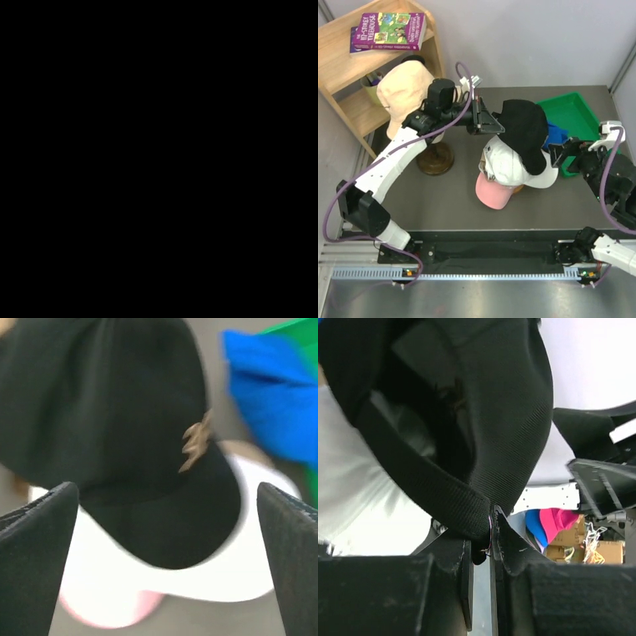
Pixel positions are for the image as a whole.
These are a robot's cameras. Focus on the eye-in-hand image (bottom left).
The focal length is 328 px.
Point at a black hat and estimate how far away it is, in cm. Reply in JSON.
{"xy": [100, 400], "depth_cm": 21.0}
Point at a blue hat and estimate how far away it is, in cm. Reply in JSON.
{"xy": [284, 396], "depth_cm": 40.2}
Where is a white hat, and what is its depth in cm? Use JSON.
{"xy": [242, 572], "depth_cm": 31.6}
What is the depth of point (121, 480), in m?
0.230
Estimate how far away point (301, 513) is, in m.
0.104
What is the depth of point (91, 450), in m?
0.215
